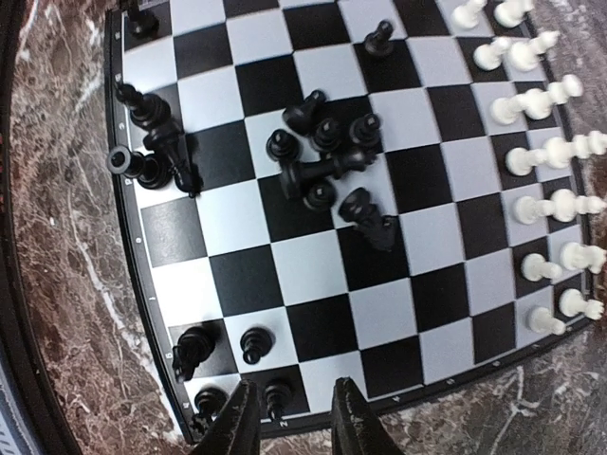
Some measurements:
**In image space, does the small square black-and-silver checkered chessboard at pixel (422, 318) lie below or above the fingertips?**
Above.

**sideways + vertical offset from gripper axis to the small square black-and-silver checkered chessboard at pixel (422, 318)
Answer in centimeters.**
6.5 cm right, then 2.2 cm down.

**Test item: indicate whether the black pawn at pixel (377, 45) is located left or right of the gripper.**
Right.

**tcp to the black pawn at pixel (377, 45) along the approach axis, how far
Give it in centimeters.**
11.0 cm.

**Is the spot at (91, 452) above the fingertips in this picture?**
No.

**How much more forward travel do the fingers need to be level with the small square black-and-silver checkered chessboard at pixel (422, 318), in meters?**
0.058 m.

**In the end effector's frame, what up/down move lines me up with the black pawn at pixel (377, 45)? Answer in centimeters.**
10.9 cm up.

